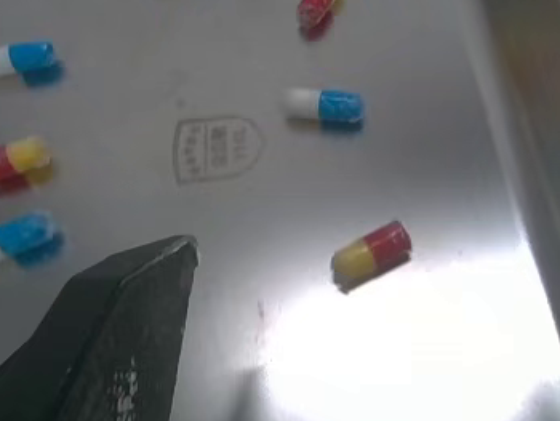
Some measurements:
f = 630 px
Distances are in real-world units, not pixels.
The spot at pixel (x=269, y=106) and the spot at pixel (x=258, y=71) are 1.3 cm apart.
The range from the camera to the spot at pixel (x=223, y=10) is 19.0 cm.
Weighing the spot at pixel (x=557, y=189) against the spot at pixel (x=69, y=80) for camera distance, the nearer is the spot at pixel (x=557, y=189).
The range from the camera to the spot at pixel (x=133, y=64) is 18.4 cm.
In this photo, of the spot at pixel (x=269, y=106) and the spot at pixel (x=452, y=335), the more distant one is the spot at pixel (x=269, y=106).
